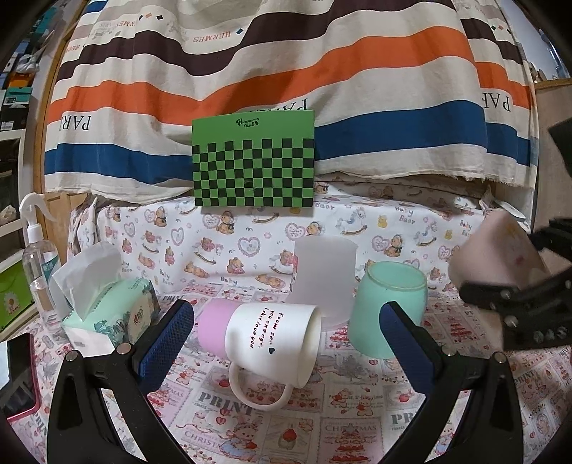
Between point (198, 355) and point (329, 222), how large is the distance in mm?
248

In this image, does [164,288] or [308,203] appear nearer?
[308,203]

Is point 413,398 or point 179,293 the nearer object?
point 413,398

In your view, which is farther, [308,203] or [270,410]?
[308,203]

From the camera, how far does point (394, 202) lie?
341mm

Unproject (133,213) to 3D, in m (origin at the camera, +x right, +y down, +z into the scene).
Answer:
(-0.293, -0.049, 0.350)

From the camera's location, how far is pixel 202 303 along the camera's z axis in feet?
1.02

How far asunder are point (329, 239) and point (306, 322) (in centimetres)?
15.4

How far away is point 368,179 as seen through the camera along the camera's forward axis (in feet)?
1.30

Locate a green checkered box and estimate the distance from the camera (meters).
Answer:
(254, 161), 0.277 meters

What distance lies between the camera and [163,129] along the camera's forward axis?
1.057 feet

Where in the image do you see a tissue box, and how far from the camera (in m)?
(111, 314), 0.175 m

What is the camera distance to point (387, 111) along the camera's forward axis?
0.895ft

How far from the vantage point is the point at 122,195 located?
1.070 ft

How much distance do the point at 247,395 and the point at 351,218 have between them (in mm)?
263

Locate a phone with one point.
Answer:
[18, 378]

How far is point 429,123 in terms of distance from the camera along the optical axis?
0.25 meters

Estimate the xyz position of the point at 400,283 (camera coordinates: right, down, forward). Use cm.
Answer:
(11.8, 4.7, 19.9)

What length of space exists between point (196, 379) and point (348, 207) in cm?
29.2

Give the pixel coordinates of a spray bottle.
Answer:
[36, 257]

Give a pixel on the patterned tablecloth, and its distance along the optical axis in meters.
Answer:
(322,421), 0.136 meters

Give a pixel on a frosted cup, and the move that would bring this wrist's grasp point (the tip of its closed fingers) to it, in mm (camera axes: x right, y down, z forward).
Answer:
(324, 278), offset (46, 13, 123)

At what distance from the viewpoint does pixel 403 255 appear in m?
0.32
